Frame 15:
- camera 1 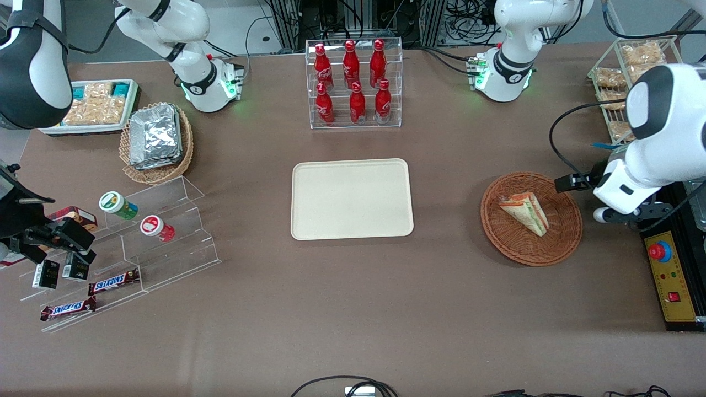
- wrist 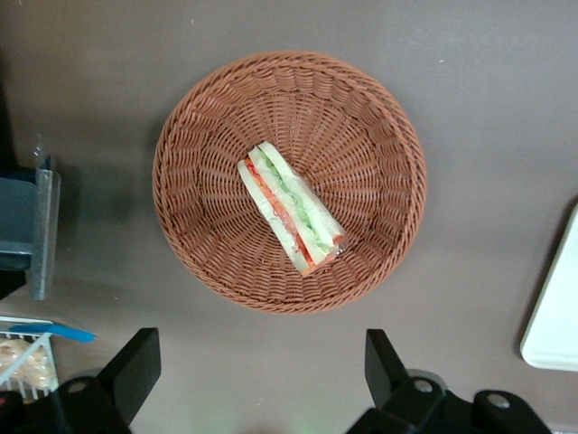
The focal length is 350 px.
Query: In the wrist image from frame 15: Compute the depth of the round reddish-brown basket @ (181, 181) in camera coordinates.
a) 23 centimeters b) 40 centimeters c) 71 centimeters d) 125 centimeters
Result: b) 40 centimeters
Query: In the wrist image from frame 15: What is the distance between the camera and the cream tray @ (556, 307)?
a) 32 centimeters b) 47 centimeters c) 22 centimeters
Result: b) 47 centimeters
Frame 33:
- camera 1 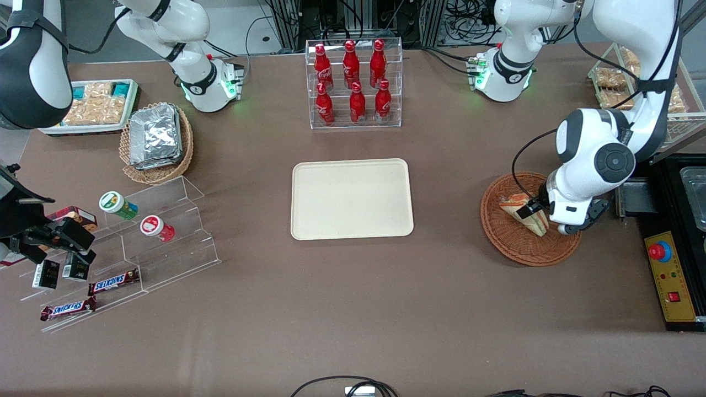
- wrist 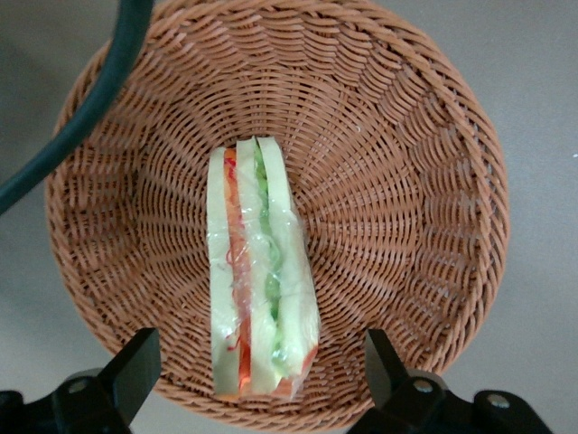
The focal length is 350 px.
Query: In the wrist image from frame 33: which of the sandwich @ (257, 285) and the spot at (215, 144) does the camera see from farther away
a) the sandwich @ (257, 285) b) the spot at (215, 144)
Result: b) the spot at (215, 144)
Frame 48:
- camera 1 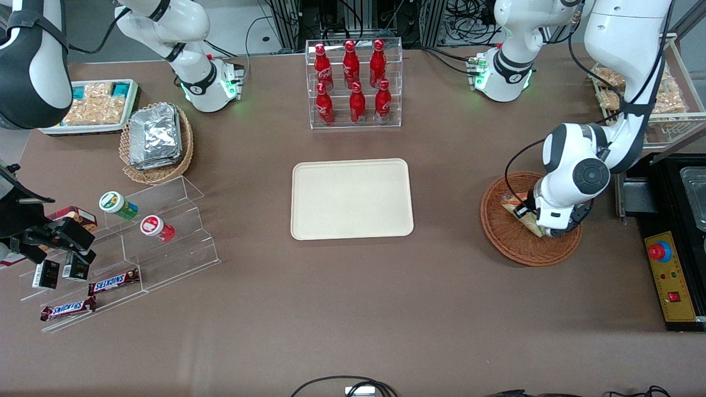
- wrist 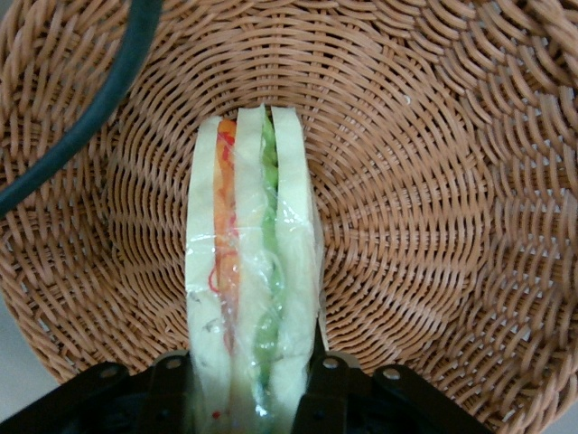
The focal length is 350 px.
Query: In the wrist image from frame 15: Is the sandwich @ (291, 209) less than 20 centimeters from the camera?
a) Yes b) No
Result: b) No
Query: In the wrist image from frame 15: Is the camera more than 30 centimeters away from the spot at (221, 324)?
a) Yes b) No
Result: a) Yes
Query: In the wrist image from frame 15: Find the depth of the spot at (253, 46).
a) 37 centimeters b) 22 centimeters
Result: a) 37 centimeters
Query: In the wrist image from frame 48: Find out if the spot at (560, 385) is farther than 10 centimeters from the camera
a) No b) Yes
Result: b) Yes
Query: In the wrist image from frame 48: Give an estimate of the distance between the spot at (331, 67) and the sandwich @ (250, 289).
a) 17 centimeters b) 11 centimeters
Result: b) 11 centimeters
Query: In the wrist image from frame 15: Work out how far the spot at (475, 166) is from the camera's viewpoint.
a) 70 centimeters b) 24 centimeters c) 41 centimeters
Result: c) 41 centimeters
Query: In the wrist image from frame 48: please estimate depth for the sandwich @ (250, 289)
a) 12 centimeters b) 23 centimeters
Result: a) 12 centimeters
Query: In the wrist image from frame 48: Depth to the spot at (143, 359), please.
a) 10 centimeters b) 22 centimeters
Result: b) 22 centimeters
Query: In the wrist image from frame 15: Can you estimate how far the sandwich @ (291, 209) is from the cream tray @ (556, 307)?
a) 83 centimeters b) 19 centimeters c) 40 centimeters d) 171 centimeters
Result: c) 40 centimeters
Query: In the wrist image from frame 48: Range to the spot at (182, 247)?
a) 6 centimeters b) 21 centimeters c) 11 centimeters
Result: b) 21 centimeters
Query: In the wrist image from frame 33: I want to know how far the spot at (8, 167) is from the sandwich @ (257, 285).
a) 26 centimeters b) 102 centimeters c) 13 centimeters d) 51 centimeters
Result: a) 26 centimeters
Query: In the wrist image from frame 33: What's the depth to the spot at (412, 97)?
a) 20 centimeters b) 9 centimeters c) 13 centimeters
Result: a) 20 centimeters
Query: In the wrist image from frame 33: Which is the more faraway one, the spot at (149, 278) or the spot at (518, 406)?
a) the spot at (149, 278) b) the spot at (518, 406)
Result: a) the spot at (149, 278)
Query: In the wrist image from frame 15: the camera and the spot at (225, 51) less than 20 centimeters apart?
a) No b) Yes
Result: a) No
